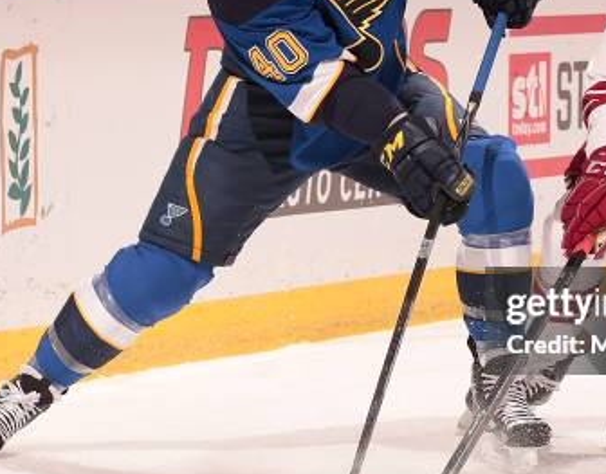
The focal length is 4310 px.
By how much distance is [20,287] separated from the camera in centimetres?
916

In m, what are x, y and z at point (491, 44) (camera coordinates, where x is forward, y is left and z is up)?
(7.86, -0.34, 0.35)

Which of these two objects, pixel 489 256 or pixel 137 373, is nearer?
pixel 489 256

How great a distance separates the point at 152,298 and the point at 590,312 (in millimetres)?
913

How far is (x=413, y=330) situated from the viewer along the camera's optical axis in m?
10.6

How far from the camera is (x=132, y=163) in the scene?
9.63 meters

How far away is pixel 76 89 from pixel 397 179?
239 cm

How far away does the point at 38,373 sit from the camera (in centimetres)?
794

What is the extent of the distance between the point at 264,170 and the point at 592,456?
0.86m

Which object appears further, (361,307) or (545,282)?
(361,307)

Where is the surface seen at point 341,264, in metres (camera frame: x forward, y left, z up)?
(10.54, -0.09, -0.07)

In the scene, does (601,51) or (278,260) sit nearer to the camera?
(601,51)

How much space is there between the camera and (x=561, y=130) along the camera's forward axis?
11508 mm

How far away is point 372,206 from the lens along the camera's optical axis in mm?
10700

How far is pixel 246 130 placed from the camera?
771cm

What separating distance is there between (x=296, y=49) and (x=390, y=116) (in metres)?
0.22

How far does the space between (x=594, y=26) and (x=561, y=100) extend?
0.25m

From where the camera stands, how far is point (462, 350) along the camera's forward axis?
10157mm

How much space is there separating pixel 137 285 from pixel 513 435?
726mm

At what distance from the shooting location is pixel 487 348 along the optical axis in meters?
7.89

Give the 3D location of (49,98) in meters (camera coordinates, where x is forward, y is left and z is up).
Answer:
(9.24, 0.54, 0.30)
